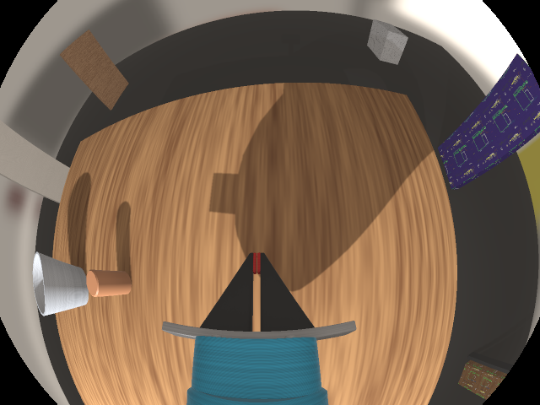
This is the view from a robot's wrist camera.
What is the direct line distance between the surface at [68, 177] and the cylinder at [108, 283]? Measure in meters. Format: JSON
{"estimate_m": 0.348}
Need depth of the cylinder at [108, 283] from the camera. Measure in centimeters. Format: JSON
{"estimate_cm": 11.8}
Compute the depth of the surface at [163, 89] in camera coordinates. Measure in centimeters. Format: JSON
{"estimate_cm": 159.4}
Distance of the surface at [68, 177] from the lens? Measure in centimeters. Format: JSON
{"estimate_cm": 23.0}
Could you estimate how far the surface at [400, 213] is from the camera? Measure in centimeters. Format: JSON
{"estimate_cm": 14.7}
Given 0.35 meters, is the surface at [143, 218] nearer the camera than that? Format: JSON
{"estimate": true}
